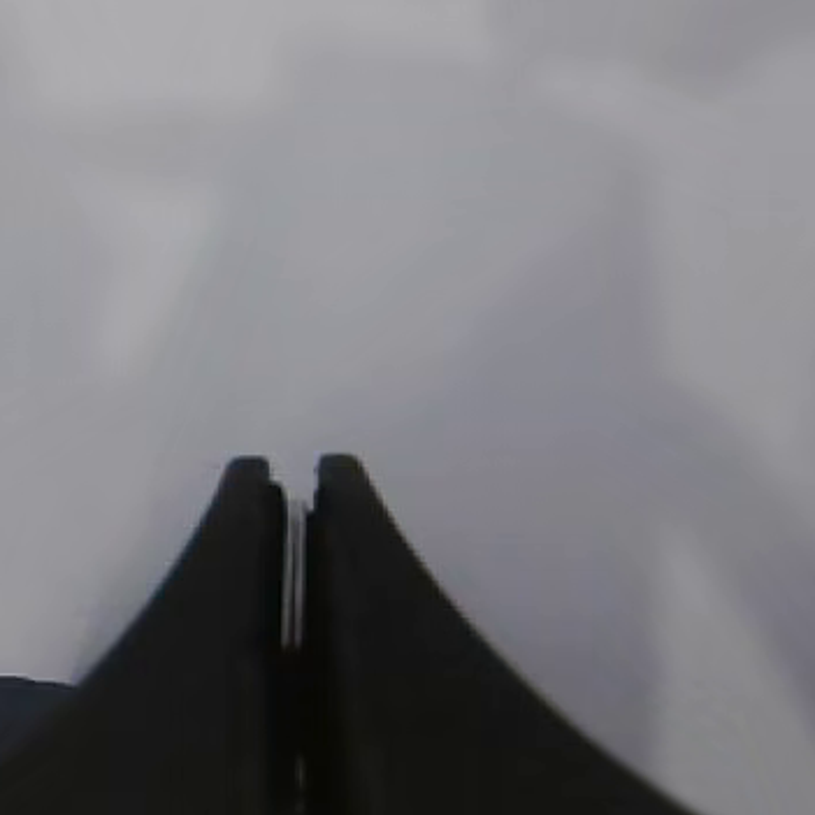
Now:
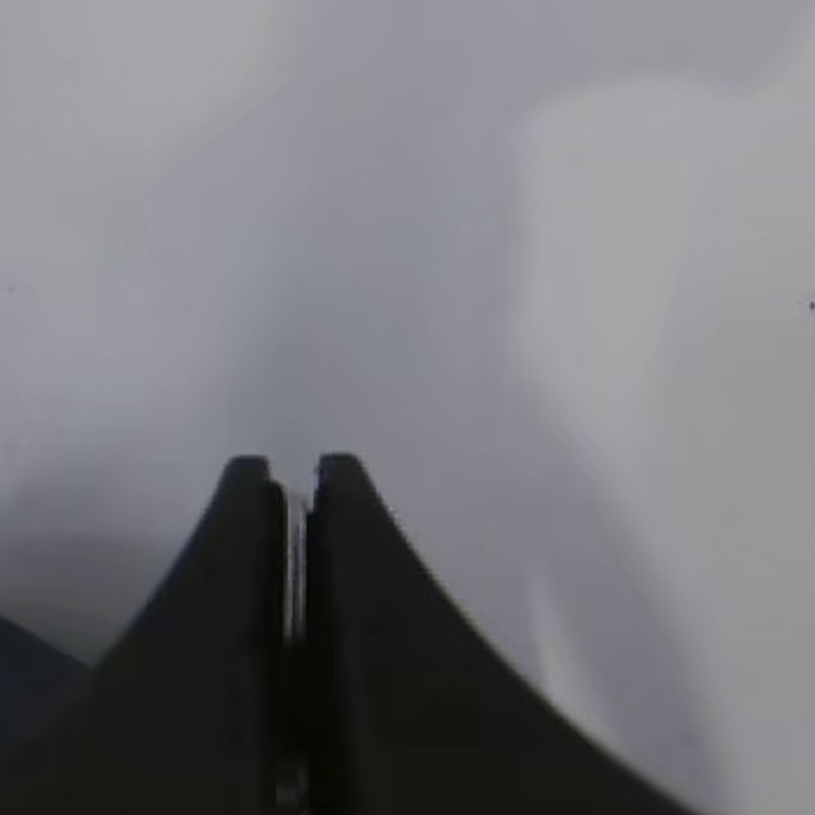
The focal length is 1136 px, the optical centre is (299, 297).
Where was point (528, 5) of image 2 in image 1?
[651, 233]
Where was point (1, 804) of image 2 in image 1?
on the gripper
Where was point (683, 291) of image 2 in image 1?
[791, 473]
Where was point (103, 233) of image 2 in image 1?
[273, 408]
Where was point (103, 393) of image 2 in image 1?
hidden
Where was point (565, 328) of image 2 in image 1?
[689, 502]
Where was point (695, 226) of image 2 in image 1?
[799, 419]
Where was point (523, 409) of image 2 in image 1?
[652, 573]
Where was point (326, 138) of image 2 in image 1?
[476, 334]
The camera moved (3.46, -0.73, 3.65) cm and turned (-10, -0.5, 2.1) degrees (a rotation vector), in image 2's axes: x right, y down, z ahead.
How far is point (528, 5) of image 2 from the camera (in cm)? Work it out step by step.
In image 1: (651, 233)
Lens distortion: small
Corrected for the turn = (651, 233) rotated by (10, 0.5, -2.1) degrees = (665, 16)
Shift in x = 665 − 528 = 137 px
Pixels from centre = 665 − 299 = 366 px
Depth = (focal length × move right − pixels from centre × move ahead) / shift = (1136 × 3.46 − 366 × 3.65) / 137 = (3930.56 − 1335.9) / 137 = 2594.66 / 137 = 18.9 cm
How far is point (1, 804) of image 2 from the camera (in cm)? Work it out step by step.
In image 1: it moves with the camera, so can't triangulate
Depth by eye ≈ 6.3 cm
